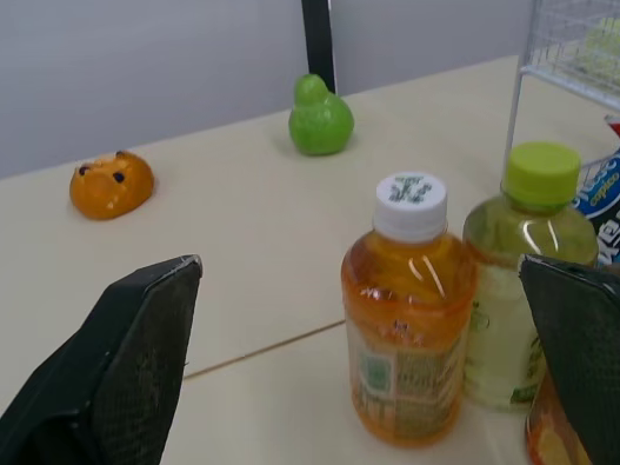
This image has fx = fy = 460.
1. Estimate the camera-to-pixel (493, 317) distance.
It's about 224 millimetres away.
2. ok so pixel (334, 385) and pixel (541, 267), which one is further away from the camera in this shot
It's pixel (334, 385).
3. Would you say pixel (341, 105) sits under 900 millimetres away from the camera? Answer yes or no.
Yes.
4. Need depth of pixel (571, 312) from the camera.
Close to 81 millimetres.
